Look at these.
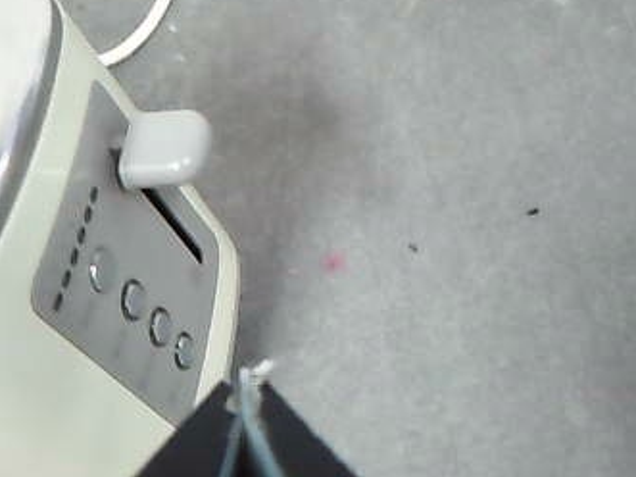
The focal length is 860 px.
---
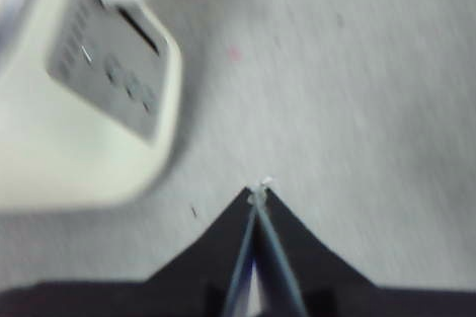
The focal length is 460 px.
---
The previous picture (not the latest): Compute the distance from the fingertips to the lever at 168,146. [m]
About 0.159m.
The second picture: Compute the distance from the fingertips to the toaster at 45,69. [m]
I estimate 0.142m.
